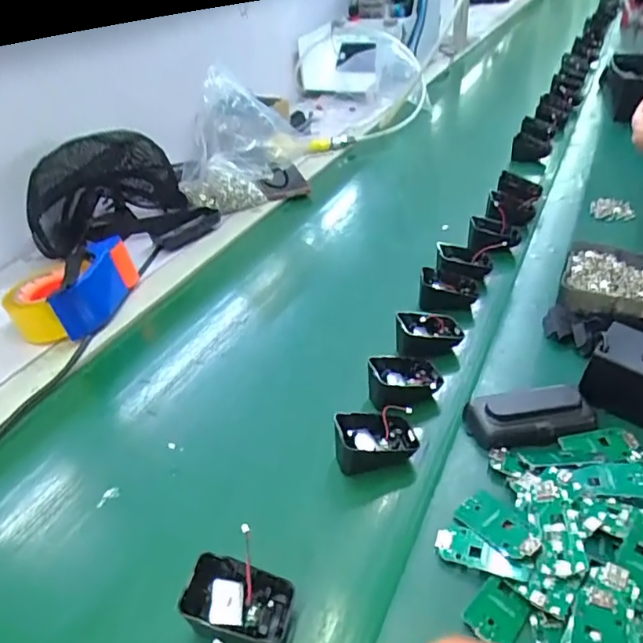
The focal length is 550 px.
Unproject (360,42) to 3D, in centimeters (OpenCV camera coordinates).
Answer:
(10.2, -73.1, 143.1)

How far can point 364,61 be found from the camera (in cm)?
138.0

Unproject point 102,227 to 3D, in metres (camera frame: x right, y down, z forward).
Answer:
(-0.351, -0.150, 0.874)

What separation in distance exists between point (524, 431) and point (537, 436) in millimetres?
12

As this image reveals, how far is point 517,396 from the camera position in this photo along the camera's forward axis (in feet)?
1.573

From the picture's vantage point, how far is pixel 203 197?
891 mm

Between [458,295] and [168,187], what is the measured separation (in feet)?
1.743

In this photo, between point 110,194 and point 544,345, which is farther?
point 110,194

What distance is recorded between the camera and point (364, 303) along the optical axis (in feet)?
5.006

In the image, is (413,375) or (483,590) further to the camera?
(413,375)

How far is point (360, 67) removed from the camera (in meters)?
1.444

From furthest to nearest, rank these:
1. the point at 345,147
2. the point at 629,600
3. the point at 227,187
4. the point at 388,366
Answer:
the point at 345,147 → the point at 227,187 → the point at 388,366 → the point at 629,600

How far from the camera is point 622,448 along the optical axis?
46.3cm

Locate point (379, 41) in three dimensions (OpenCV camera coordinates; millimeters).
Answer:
(142, -687, 1341)

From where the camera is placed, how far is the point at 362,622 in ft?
1.191

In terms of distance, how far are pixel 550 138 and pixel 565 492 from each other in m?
0.909

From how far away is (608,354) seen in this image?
18.69 inches

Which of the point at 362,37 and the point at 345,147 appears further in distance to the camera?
the point at 362,37

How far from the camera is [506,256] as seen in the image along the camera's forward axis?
0.736 metres

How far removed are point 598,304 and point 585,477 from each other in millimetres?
225

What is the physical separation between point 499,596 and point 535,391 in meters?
0.187

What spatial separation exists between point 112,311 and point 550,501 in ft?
1.727

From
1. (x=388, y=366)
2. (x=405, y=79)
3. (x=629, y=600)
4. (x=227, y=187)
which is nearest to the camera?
(x=629, y=600)
